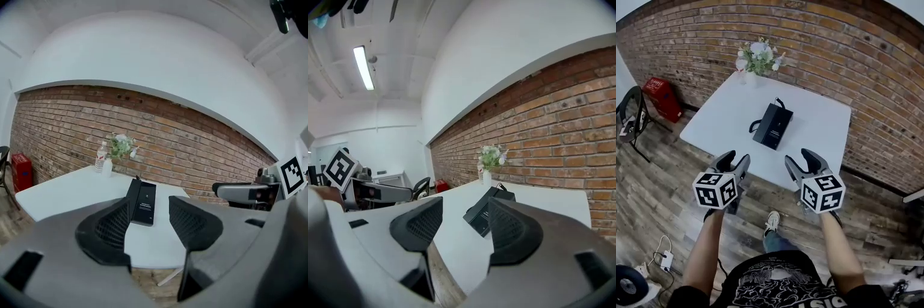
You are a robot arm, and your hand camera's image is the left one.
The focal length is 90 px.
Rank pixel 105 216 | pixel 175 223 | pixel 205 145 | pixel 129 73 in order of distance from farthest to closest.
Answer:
pixel 205 145 → pixel 129 73 → pixel 175 223 → pixel 105 216

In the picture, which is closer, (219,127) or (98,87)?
(98,87)

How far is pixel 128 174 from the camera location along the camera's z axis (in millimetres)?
725

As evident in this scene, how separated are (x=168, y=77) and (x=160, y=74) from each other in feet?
0.204

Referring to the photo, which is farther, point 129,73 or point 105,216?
point 129,73

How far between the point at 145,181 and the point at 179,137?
1.535 feet

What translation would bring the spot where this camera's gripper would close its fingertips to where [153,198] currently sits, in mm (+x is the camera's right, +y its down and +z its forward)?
(-3, 137, 251)

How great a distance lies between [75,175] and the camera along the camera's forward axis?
17.19 inches

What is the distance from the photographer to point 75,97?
2.077 ft

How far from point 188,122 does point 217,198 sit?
873 mm

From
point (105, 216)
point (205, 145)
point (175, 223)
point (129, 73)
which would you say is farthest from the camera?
point (205, 145)

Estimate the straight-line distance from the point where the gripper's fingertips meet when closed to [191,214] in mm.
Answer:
58

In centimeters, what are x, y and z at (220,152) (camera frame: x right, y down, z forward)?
(65.9, -1.4, 79.7)

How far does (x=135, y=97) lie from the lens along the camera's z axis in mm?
691

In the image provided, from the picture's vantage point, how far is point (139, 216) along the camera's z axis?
27.6 centimetres

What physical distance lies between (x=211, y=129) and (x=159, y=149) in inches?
21.04

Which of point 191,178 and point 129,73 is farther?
point 191,178

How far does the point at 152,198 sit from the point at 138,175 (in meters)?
0.393

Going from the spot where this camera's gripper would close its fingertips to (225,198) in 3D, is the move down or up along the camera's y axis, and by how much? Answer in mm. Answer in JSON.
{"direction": "down", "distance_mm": 28}

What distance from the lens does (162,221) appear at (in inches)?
12.45

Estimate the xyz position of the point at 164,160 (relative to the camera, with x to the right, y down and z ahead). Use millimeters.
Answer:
(87, 57, 747)

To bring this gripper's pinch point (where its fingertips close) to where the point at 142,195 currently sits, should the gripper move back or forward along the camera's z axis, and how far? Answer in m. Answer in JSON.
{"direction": "forward", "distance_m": 0.247}

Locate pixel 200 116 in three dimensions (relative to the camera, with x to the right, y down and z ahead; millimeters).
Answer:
(428, -337, 753)

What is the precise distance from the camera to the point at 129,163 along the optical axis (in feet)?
2.363

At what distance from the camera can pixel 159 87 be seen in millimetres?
568

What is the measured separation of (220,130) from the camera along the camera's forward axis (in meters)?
0.782

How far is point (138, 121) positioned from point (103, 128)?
30.6 centimetres
